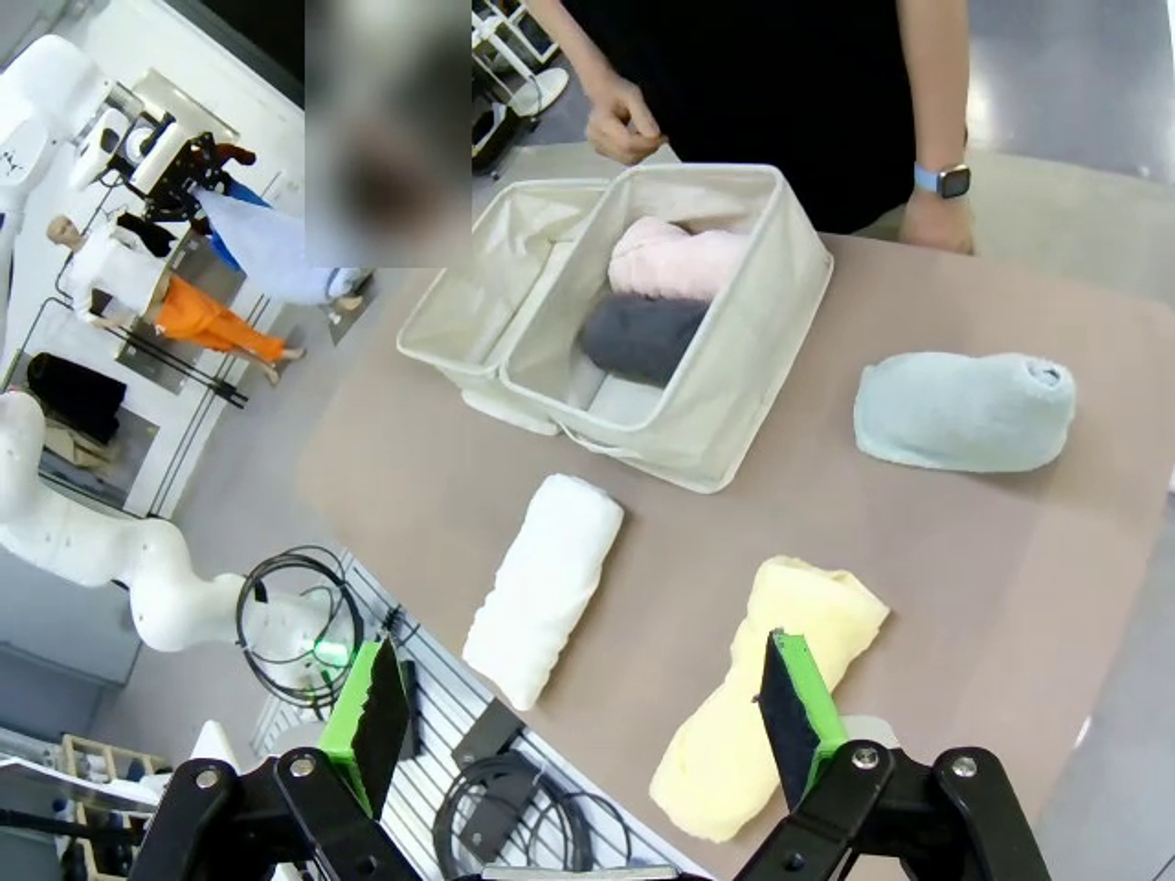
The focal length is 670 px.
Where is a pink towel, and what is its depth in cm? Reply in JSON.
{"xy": [658, 261], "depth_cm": 62.1}
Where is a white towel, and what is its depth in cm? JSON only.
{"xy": [548, 573], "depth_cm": 61.0}
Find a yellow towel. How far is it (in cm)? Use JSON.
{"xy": [716, 779], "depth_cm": 44.0}
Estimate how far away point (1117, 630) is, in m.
0.362
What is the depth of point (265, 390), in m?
3.719
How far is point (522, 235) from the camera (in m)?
0.886
